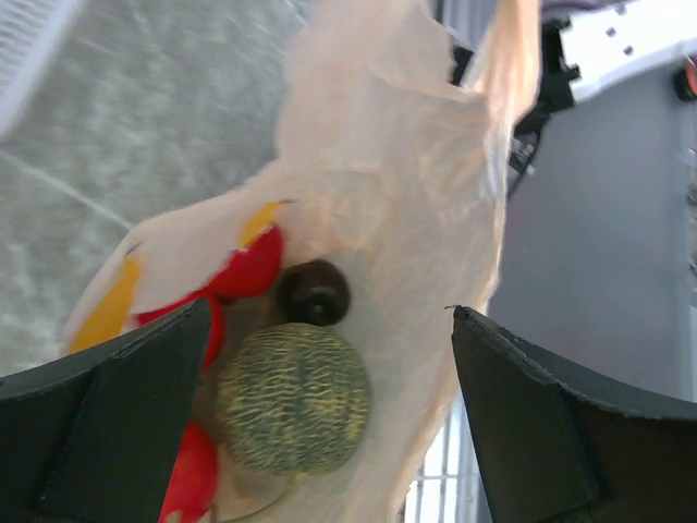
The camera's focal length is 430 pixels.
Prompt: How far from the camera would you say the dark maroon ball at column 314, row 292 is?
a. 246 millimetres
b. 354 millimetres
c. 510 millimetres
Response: b.

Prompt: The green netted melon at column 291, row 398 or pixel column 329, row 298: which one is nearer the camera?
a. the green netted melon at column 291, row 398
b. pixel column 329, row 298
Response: a.

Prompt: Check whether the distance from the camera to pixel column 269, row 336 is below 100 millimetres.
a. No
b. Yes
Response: a.

